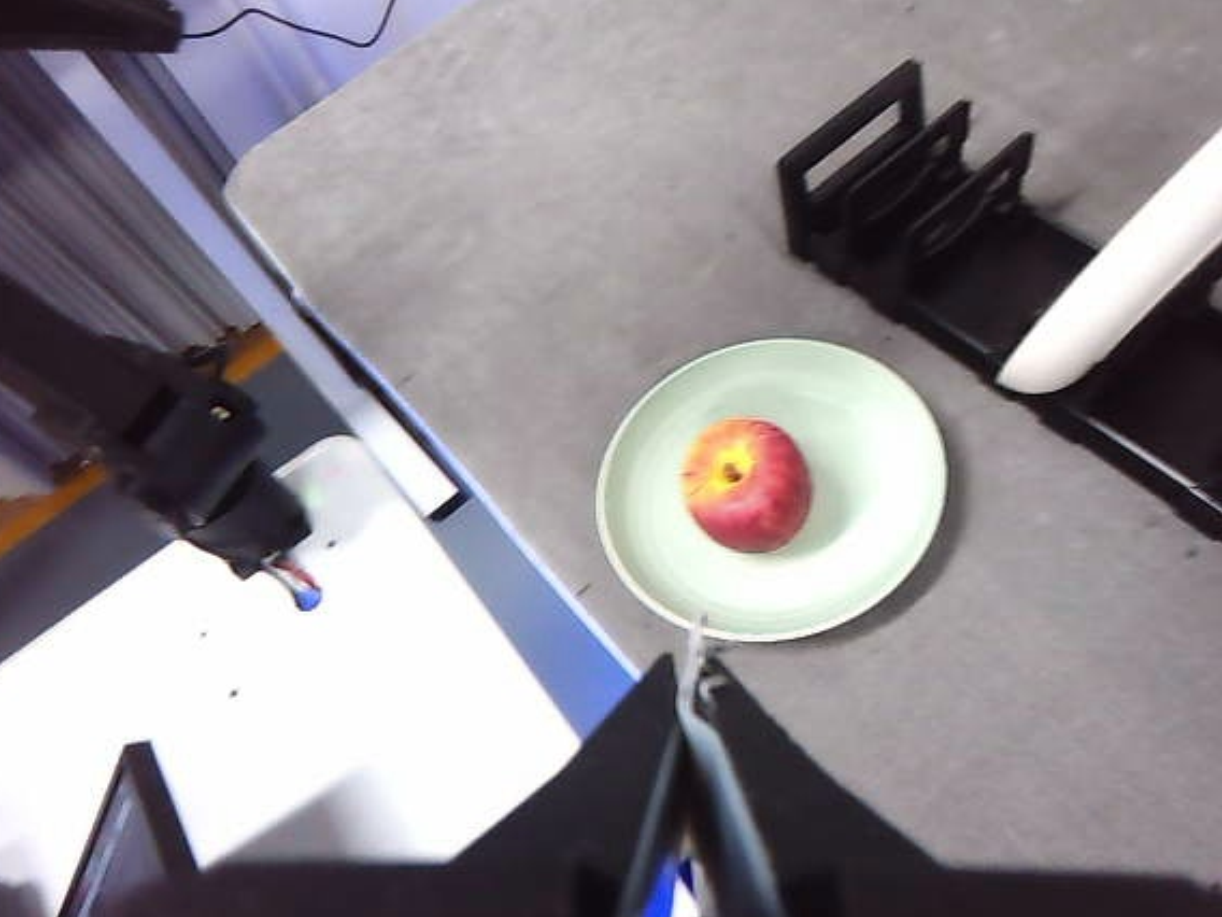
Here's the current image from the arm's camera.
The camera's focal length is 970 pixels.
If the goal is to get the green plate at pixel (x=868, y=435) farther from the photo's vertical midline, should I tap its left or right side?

left

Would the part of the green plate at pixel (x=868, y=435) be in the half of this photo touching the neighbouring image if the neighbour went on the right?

yes

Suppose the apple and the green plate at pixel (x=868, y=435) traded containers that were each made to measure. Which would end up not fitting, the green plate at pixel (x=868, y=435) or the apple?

the green plate

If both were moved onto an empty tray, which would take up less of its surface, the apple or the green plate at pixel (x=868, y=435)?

the apple

